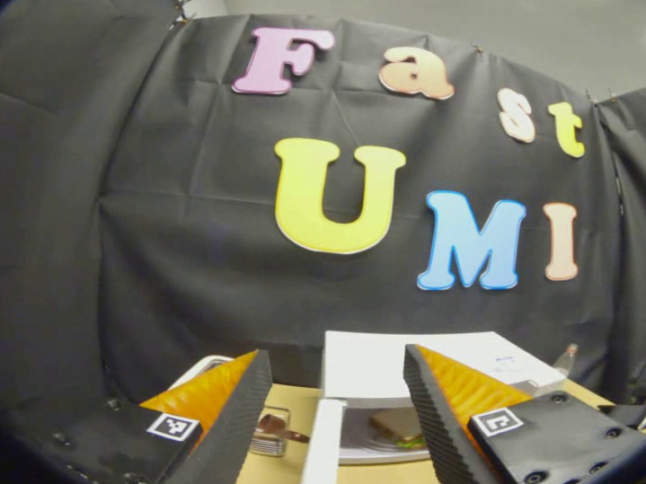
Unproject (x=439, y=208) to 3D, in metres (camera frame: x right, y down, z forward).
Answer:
(0.330, -0.104, 0.761)

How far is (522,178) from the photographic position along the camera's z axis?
0.756 meters

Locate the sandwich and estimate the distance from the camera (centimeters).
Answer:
(396,426), 46.6 centimeters

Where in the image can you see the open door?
[318, 469]

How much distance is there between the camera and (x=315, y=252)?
0.732 m

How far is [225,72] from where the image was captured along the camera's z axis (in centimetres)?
71.8

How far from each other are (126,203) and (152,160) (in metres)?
0.156

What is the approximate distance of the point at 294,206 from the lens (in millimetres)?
726

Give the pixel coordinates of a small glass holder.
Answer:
[270, 441]

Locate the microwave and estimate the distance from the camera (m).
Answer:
[376,361], 0.458 m

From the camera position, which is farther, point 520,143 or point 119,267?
point 520,143

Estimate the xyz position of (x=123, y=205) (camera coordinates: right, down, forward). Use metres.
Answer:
(-0.555, -0.105, 0.653)

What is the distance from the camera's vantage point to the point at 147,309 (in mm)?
683

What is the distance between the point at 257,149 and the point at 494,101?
816 millimetres

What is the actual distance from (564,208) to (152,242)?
1332mm

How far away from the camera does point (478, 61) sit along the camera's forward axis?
747 mm

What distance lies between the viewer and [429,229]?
0.771 metres

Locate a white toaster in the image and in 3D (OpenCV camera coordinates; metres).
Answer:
(203, 365), at (-0.248, 0.293, 0.511)

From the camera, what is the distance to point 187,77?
27.70 inches

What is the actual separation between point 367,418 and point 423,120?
0.906 meters
